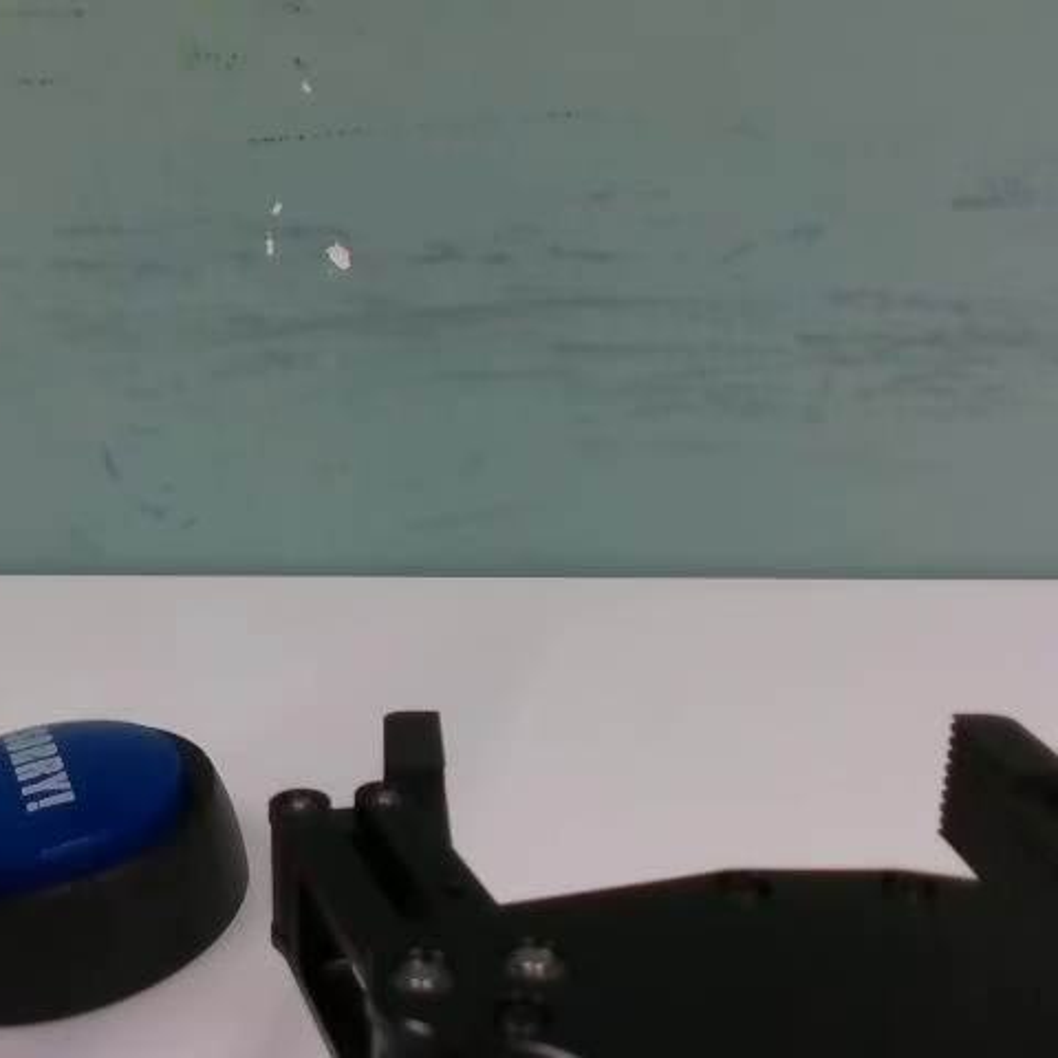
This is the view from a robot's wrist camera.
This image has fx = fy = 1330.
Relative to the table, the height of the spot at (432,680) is 0 mm.
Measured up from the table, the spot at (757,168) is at 142 mm.
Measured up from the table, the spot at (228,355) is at 88 mm.
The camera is 185 mm above the table.
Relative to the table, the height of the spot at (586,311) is 98 mm.
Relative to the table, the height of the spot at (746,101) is 162 mm.
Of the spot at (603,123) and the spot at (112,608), the spot at (603,123) is higher.
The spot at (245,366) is 84 mm above the table.
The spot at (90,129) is 173 mm above the table.
